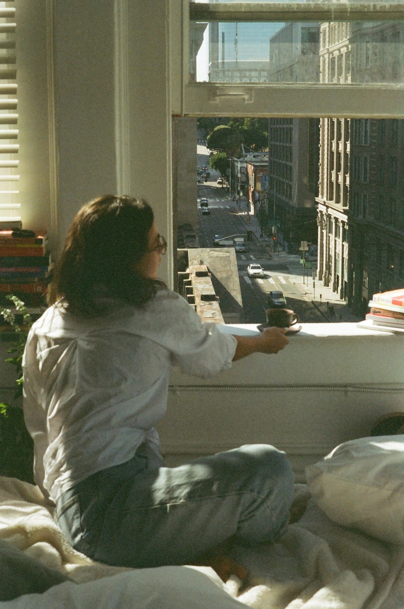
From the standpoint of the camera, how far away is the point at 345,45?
2537 mm

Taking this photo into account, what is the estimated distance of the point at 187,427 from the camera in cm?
260

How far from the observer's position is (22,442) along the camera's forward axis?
7.55 ft

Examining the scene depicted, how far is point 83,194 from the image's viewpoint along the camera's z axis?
2.45 metres

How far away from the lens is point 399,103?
2.55 m

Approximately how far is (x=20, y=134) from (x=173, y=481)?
150 cm

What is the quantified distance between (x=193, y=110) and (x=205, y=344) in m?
1.14

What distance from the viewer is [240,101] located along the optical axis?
256cm

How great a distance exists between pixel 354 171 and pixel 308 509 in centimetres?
121

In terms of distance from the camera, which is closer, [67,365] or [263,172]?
[67,365]

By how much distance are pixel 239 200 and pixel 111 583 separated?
5.37 ft

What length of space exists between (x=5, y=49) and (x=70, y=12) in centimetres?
35

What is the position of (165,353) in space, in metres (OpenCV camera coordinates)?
(-0.09, 0.13, 1.75)

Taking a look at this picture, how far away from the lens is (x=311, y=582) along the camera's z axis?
1.67 meters

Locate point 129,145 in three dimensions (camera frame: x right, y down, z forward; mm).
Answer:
(-270, -590, 2543)

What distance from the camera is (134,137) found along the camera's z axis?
2.55 meters

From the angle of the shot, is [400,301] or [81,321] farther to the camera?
[400,301]

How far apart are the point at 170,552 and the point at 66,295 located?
68 cm

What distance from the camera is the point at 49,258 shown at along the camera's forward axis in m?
2.48

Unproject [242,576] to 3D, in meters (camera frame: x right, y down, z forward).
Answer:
(0.10, 0.68, 1.70)

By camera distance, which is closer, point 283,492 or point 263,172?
point 283,492
